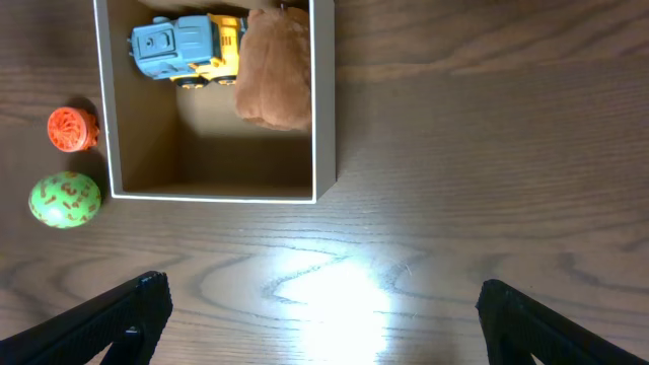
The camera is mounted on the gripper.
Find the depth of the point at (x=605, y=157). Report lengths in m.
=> 0.303 m
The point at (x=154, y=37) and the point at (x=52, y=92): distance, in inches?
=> 8.5 in
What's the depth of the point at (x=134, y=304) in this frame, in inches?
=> 3.1 in
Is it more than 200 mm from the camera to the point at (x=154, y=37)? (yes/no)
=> yes
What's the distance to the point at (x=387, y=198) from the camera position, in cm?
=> 34.6 cm
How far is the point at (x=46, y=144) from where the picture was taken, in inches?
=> 16.4 in
